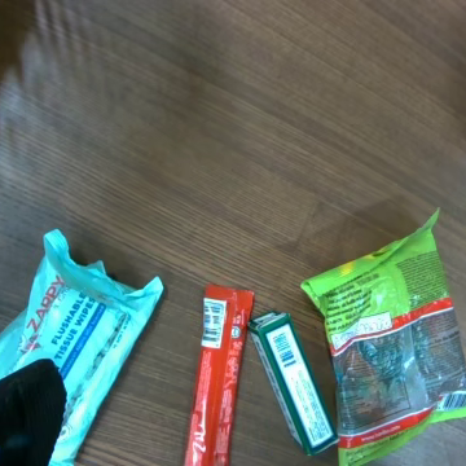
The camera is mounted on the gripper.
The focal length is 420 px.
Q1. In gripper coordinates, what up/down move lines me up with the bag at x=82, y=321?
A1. 8.0 centimetres down

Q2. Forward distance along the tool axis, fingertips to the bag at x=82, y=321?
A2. 12.4 centimetres

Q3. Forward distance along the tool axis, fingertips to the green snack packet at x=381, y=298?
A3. 18.1 centimetres

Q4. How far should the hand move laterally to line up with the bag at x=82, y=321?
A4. 11.1 centimetres left

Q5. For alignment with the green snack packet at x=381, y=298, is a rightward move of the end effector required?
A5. Yep

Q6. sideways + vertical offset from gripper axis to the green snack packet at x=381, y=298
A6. 7.7 centimetres right, then 10.3 centimetres down

